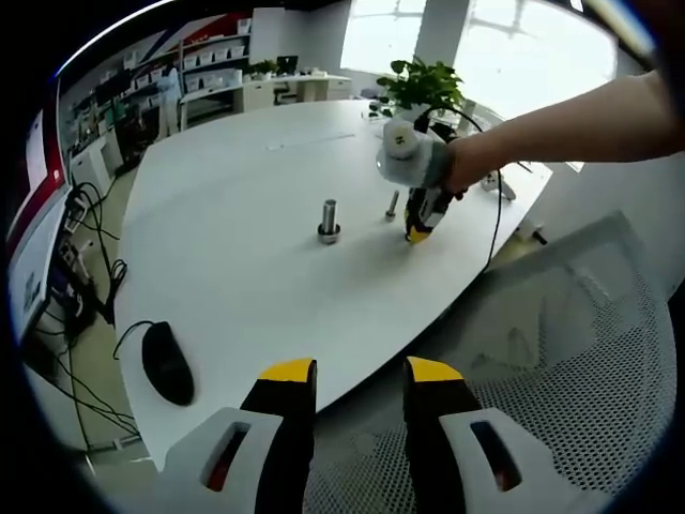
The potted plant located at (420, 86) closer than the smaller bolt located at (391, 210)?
nope
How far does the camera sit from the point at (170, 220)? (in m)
The depth is 0.334 m.
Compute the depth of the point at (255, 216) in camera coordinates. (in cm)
36.5 cm from the camera.
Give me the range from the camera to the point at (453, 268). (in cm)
Roughly 35.0 cm.
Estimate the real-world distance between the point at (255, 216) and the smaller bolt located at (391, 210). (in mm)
Approximately 240 mm.
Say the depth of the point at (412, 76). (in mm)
The camera is 745 mm from the point at (412, 76).
